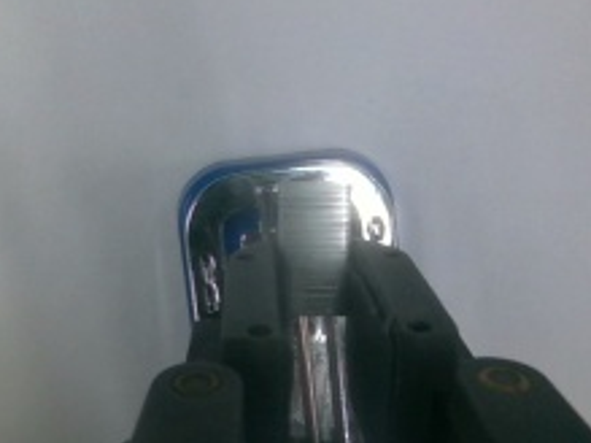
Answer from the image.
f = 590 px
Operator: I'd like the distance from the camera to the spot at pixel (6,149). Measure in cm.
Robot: 15.8 cm
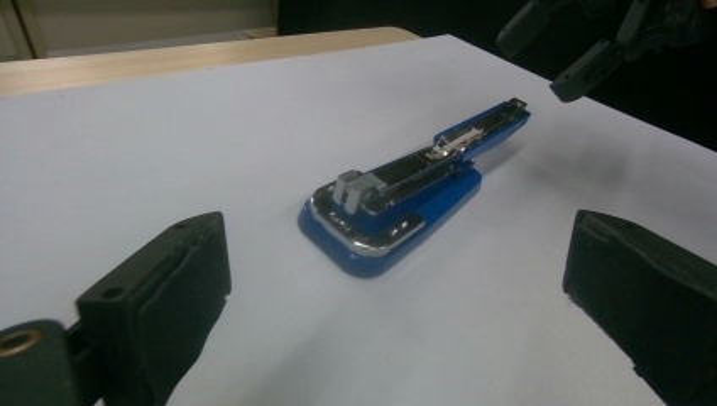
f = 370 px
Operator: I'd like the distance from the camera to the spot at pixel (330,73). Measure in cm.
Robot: 36.4 cm
